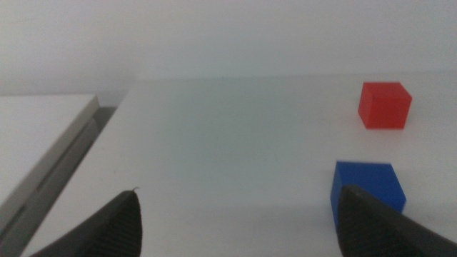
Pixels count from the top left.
1. Along the approach direction, how far is the red cube at (386, 99) past the fingertips? In mm, please. A rough figure will do. Spell it out.
Three hundred nineteen millimetres.
2. Does the blue cube at (372, 175) lie closer than 400 millimetres to the tips of the claw? (Y/N)
Y.
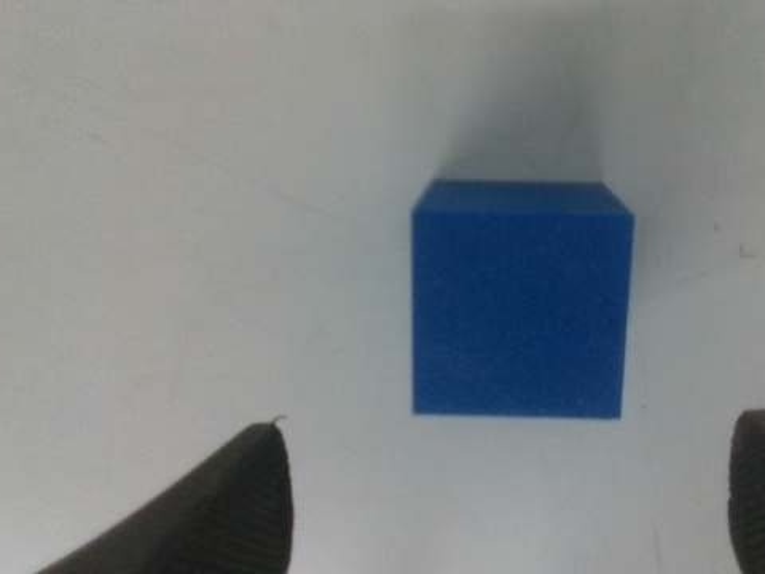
3. Along the approach direction, how far is the blue cube past the fingertips? In mm, please. A rough figure will do. Spell it out.
Fifty millimetres.
